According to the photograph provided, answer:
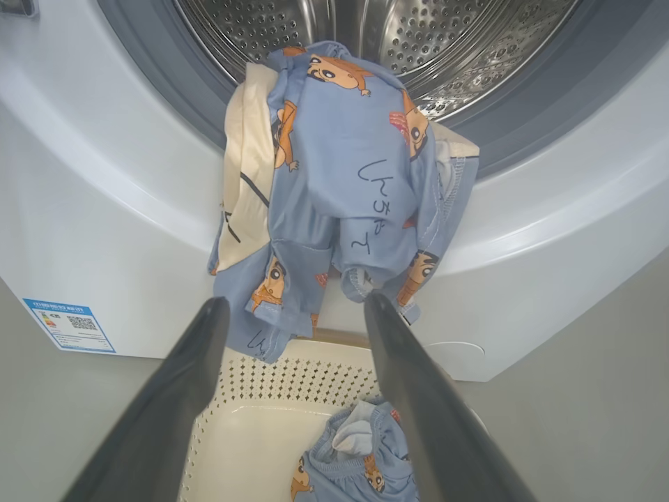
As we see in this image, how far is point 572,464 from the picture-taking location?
463 millimetres

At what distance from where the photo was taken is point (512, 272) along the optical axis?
12.20 inches

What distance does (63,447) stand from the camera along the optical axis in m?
0.345

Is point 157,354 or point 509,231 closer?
point 509,231

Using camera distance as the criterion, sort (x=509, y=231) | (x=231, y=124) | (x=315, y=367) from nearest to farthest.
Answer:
(x=231, y=124) < (x=509, y=231) < (x=315, y=367)

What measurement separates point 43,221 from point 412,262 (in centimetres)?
26.3

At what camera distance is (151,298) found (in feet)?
1.024

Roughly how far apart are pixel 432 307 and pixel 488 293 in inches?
2.04

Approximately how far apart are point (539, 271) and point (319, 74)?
0.809 ft

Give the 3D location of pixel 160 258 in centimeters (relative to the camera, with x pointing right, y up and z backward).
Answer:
(-14.1, -0.6, -27.0)

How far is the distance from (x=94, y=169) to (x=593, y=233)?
14.29 inches

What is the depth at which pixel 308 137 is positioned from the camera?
7.19 inches

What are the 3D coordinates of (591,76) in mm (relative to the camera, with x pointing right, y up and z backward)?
(148, 101, -203)

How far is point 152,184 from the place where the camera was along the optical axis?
0.230 m

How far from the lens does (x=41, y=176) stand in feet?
0.669

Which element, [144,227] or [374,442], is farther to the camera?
[374,442]

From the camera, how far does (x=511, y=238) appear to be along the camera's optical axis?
0.934 feet

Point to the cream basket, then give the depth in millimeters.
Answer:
(251, 446), 393 millimeters
